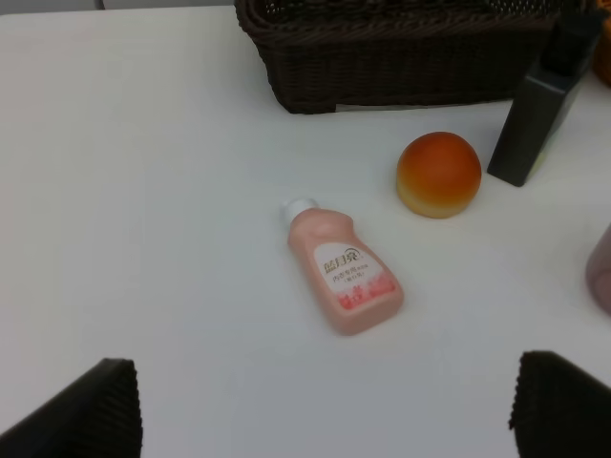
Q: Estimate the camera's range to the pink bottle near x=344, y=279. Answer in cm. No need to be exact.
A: 41 cm
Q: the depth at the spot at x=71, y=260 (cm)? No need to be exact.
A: 45 cm
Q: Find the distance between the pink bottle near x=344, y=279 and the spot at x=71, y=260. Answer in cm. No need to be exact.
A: 21 cm
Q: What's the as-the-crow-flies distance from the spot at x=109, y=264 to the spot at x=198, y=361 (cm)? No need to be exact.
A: 11 cm
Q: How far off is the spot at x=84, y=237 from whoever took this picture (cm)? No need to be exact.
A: 46 cm
